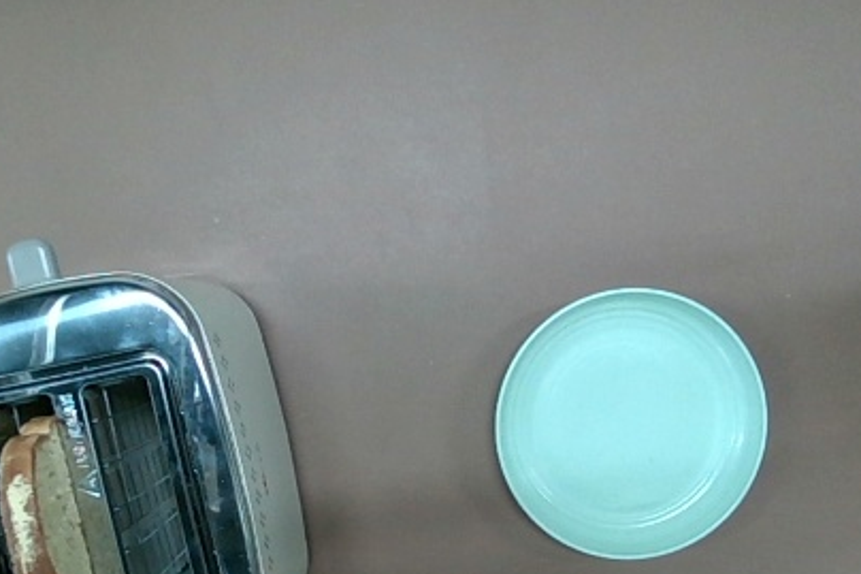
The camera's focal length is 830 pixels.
Imagine someone sliding the pale green plate @ (631, 408) over to the toaster @ (152, 372). Right or left, in the image? -> left
Does the width of the pale green plate @ (631, 408) fall short of 10 in? -> yes
To bring the pale green plate @ (631, 408) to the bread slice @ (62, 543), is the motion to the right or to the left in the image? -> left
For reaching the toaster @ (152, 372), does the bread slice @ (62, 543) go up or down in the picture? -> up
If someone slid the bread slice @ (62, 543) over to the pale green plate @ (631, 408), would it travel up or down in the frame? -> up
With respect to the pale green plate @ (631, 408), where is the bread slice @ (62, 543) in depth from the camera: closer or farther? -> closer
